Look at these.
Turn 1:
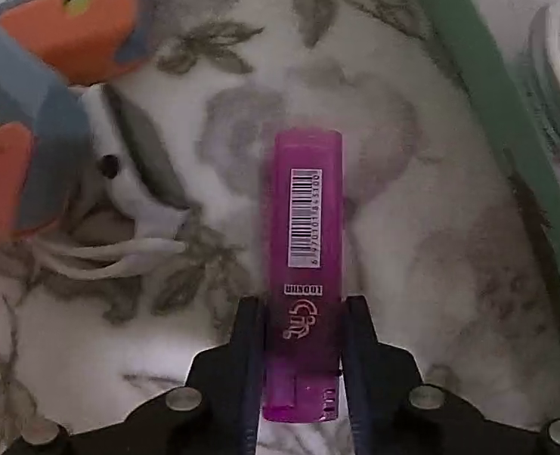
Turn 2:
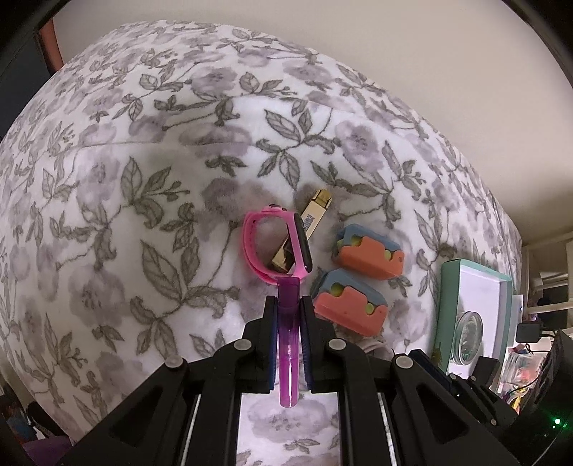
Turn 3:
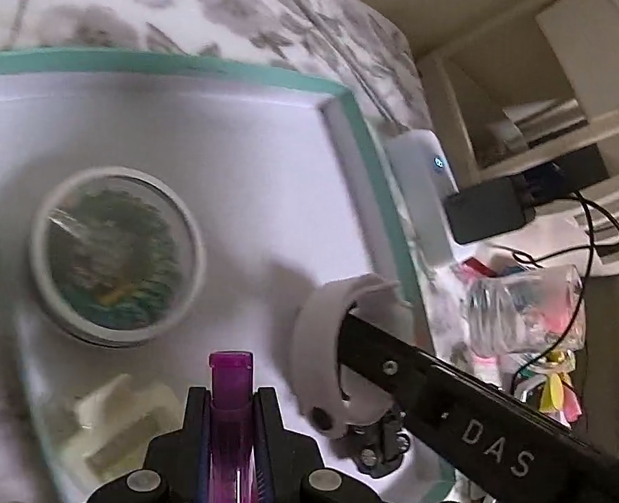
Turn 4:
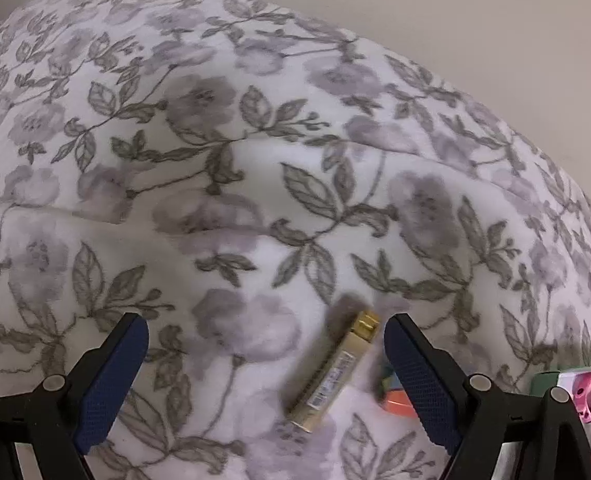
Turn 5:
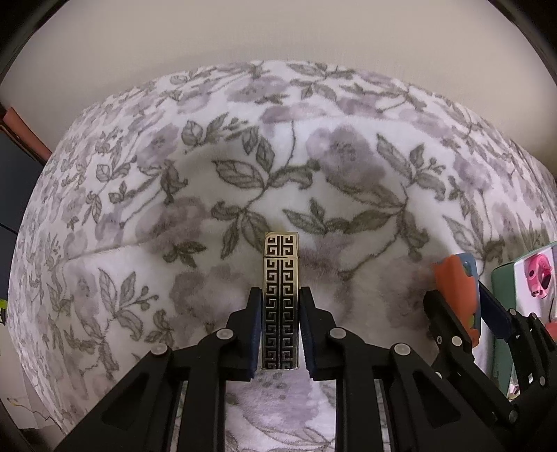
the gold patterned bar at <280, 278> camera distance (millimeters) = 114
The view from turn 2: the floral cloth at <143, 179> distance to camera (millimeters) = 171
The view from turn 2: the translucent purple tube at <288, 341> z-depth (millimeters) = 110
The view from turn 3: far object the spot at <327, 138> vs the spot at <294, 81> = spot at <327, 138>
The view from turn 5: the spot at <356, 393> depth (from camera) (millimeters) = 46
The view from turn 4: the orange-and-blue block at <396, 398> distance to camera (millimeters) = 169
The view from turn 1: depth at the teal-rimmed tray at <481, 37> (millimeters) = 111
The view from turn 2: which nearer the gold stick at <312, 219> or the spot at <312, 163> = gold stick at <312, 219>
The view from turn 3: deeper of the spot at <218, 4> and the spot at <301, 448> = spot at <218, 4>
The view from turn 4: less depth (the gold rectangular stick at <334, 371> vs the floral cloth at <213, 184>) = gold rectangular stick
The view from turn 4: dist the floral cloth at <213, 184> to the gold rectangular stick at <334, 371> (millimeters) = 149
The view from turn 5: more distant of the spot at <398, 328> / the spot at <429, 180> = spot at <429, 180>
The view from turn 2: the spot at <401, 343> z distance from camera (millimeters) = 195
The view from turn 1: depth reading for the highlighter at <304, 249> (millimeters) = 120
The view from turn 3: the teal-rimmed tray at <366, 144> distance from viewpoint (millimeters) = 282
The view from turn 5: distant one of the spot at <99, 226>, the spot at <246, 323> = spot at <99, 226>
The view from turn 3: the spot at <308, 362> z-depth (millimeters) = 189
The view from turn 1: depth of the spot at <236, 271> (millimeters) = 130
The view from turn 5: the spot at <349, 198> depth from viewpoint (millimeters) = 157
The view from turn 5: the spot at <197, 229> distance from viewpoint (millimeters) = 162
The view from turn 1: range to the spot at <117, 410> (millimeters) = 125
